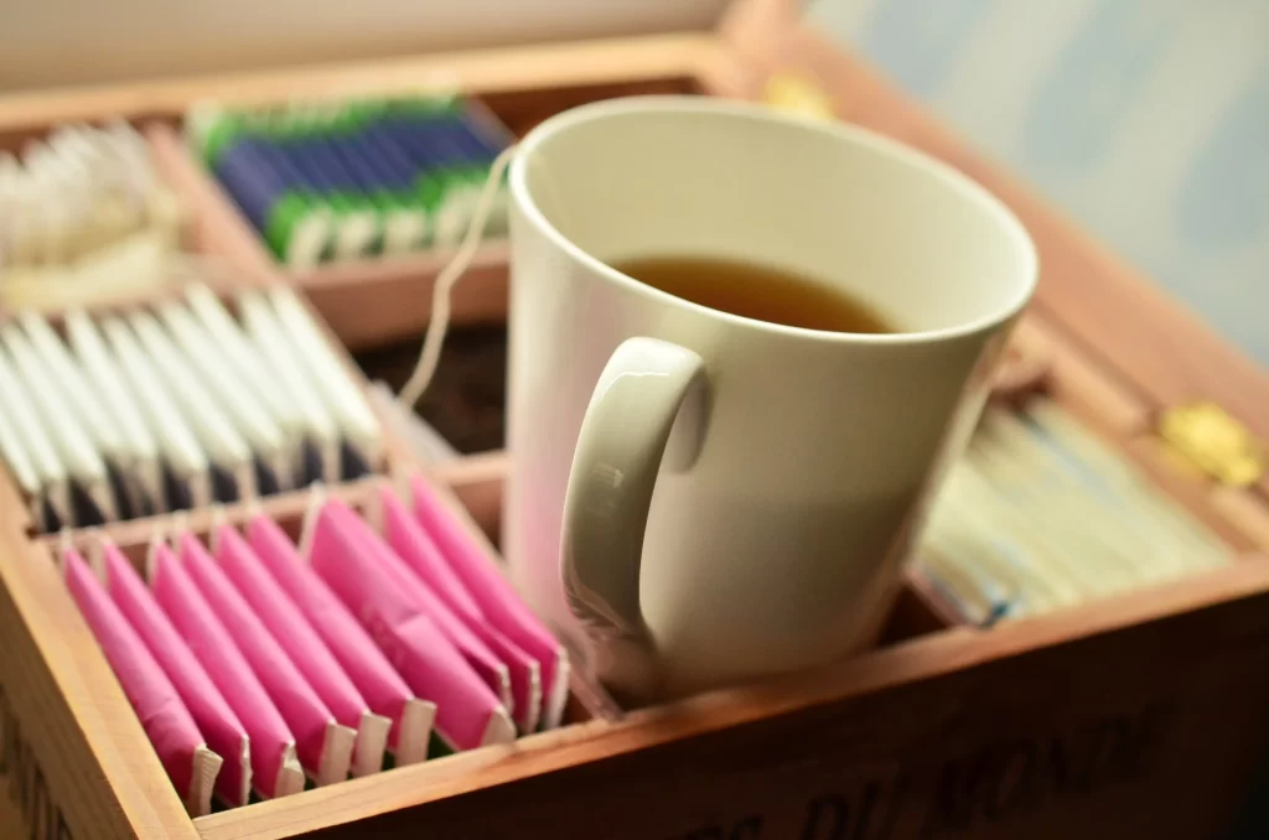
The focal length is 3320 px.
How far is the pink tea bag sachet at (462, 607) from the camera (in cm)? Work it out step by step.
Opposite edges: (381, 490), (539, 717)
Physical span ≈ 6.3 cm
Span in pixels = √((539 − 381)² + (717 − 490)²) = 277 px
Distance from the camera = focal length × physical span / span in pixels = 3320 × 6.3 / 277 = 75.5 cm
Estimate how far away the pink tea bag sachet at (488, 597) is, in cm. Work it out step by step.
Opposite edges: (419, 478), (562, 716)
Physical span ≈ 6.3 cm
Span in pixels = √((562 − 419)² + (716 − 478)²) = 278 px
Distance from the camera = focal length × physical span / span in pixels = 3320 × 6.3 / 278 = 75.2 cm
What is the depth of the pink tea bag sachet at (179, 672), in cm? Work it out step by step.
Opposite edges: (109, 544), (248, 801)
Physical span ≈ 6.3 cm
Span in pixels = √((248 − 109)² + (801 − 544)²) = 292 px
Distance from the camera = focal length × physical span / span in pixels = 3320 × 6.3 / 292 = 71.6 cm
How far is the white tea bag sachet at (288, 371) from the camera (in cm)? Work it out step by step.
Opposite edges: (244, 292), (340, 478)
Physical span ≈ 5.1 cm
Span in pixels = √((340 − 244)² + (478 − 292)²) = 209 px
Distance from the camera = focal length × physical span / span in pixels = 3320 × 5.1 / 209 = 81.0 cm
